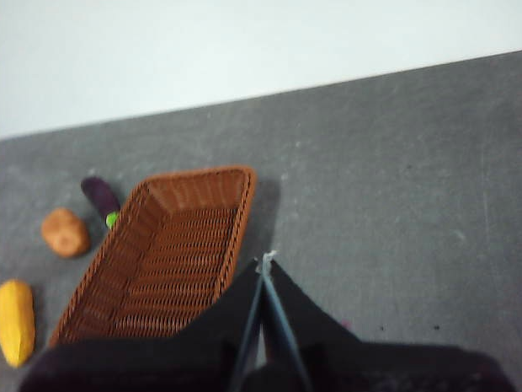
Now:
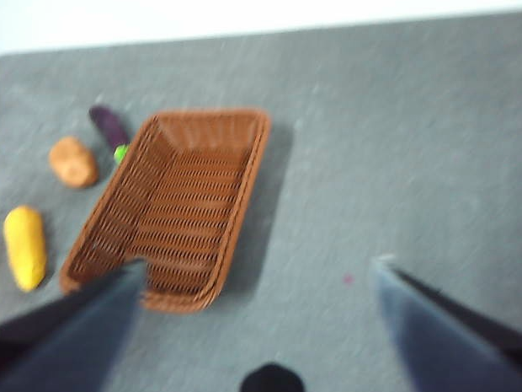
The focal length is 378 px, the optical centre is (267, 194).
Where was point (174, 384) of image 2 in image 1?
out of view
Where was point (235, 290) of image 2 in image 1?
hidden
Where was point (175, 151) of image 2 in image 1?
[166, 212]
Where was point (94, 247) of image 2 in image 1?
[85, 314]
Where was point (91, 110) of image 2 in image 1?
[83, 183]
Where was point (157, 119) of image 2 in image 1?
[146, 183]
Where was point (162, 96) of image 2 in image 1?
[153, 163]
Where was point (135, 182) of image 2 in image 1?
[125, 246]
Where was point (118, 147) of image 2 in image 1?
[109, 214]
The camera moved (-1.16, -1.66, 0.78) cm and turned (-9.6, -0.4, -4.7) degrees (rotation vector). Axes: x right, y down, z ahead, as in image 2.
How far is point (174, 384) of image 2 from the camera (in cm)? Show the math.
Same point in image 1: out of view, so can't triangulate
Estimated depth ≈ 38.1 cm
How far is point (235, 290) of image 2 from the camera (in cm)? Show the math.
Same point in image 1: hidden, so can't triangulate
Estimated depth ≈ 42.9 cm
